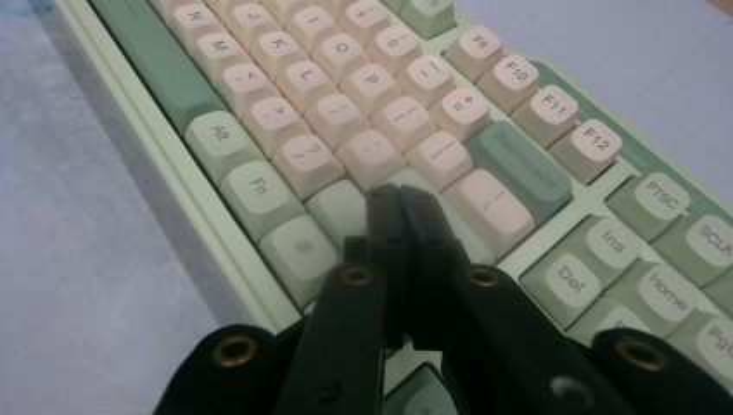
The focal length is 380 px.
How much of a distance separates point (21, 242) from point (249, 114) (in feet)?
0.274

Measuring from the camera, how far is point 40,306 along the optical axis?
0.112 meters

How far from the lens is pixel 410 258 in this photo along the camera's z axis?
0.259ft

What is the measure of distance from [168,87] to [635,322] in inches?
6.31

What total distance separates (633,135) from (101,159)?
0.203 metres

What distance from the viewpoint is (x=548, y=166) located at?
0.405ft

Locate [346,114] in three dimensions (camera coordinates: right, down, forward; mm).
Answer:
(-6, -31, 127)

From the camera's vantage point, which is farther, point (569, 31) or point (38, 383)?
point (569, 31)

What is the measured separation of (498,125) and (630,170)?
52 millimetres

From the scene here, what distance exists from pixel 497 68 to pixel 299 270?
0.342ft

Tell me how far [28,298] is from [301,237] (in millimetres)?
86

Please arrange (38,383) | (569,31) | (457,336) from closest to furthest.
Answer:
(457,336) < (38,383) < (569,31)

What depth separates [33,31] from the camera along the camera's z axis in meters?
0.163

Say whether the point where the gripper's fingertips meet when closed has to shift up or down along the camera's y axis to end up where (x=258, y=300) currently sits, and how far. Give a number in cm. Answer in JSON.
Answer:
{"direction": "down", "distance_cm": 1.9}

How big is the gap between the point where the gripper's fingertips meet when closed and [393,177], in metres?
0.018

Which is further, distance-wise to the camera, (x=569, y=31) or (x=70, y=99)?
(x=569, y=31)

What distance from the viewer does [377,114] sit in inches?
5.21

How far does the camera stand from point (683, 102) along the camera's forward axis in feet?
0.699

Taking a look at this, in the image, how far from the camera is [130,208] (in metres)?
0.131

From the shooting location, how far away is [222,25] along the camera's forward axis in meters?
0.146

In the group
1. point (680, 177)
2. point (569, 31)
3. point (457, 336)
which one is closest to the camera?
point (457, 336)

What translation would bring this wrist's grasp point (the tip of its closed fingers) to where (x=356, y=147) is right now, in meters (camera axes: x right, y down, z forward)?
(-0.012, -0.026, 0.009)

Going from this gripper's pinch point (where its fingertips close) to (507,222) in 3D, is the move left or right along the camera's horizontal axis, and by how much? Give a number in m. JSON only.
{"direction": "right", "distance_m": 0.034}

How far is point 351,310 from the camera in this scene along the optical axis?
6.4 cm

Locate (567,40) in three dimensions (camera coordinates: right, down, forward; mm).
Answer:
(122, -101, 225)

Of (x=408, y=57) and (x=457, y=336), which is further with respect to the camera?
(x=408, y=57)

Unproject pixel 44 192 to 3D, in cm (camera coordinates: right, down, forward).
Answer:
(-11.1, -0.5, 12.9)
